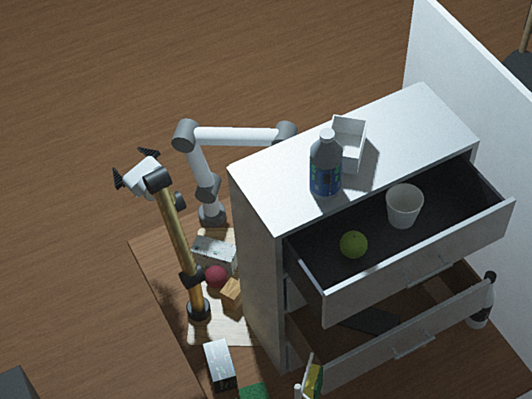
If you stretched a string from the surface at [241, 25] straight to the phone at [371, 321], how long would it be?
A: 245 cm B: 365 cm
A: 245 cm
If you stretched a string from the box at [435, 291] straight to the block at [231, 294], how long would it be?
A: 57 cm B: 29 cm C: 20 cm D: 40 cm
A: 57 cm
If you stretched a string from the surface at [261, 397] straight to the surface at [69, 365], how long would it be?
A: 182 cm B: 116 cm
B: 116 cm
